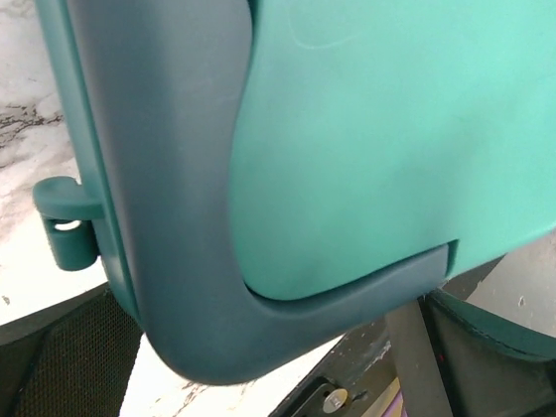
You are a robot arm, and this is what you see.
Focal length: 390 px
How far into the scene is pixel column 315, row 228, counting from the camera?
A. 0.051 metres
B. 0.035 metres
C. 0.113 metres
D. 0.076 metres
D.
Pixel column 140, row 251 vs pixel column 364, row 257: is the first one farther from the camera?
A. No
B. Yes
A.
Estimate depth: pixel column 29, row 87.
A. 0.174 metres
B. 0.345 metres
A.
